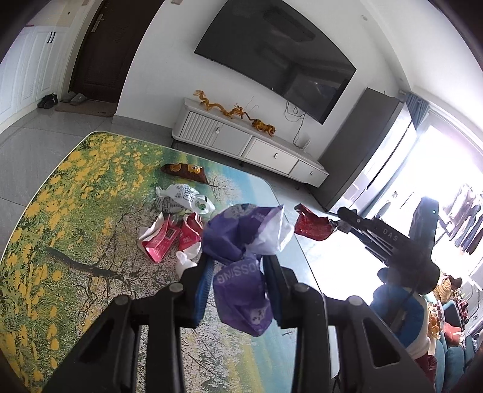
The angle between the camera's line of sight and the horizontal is 30 deg.
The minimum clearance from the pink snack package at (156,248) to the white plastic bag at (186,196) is 32 mm.
